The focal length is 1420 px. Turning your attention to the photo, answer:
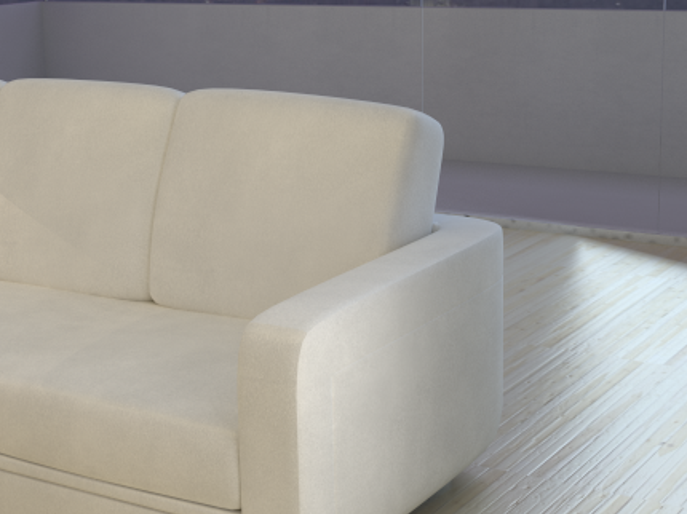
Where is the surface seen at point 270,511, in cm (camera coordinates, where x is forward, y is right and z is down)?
(248, -13, 44)

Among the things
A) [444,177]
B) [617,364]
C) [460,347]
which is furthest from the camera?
[444,177]

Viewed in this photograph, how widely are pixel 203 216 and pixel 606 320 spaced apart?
168 centimetres

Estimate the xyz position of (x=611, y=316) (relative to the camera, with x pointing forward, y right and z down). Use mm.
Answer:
(4412, 826, 184)

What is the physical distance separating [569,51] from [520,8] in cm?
26

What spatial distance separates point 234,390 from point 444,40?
324 cm

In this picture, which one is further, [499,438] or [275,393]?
[499,438]

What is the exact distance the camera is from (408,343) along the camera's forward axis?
2.72 meters

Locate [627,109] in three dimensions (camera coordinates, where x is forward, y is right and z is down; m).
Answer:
(5.31, 1.06, -0.55)

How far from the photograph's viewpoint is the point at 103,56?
8.01m

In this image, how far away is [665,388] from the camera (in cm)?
376

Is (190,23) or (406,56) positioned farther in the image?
(190,23)

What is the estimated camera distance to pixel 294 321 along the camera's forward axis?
8.01 ft

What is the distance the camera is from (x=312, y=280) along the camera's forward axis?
9.86 feet

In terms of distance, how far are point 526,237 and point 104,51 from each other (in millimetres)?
3424

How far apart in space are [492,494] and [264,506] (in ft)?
2.57

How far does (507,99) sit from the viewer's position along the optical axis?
5554mm

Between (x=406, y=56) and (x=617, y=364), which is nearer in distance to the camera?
(x=617, y=364)

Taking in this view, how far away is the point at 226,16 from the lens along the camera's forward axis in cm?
750

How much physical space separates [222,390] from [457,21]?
3.24 m

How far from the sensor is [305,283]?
301cm

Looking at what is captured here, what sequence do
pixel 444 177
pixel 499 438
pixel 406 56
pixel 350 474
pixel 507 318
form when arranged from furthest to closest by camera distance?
pixel 406 56, pixel 444 177, pixel 507 318, pixel 499 438, pixel 350 474

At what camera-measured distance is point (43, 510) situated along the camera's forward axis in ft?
9.13
